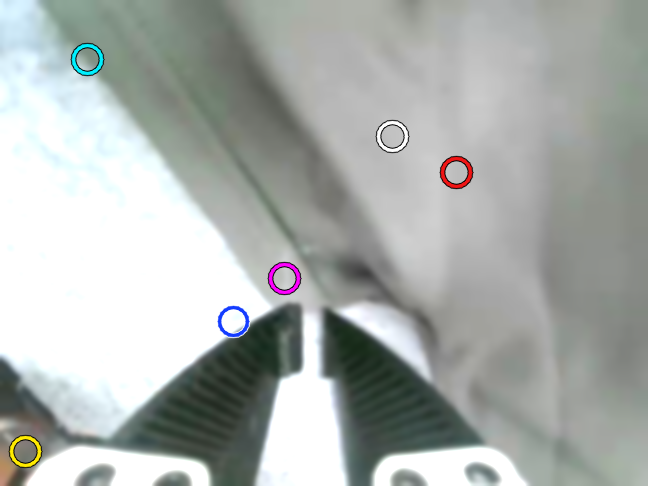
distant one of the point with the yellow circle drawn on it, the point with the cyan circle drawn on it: the point with the yellow circle drawn on it
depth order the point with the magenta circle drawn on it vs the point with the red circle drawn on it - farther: the point with the magenta circle drawn on it
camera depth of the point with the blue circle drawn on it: 6.6 inches
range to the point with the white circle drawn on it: 5.1 inches
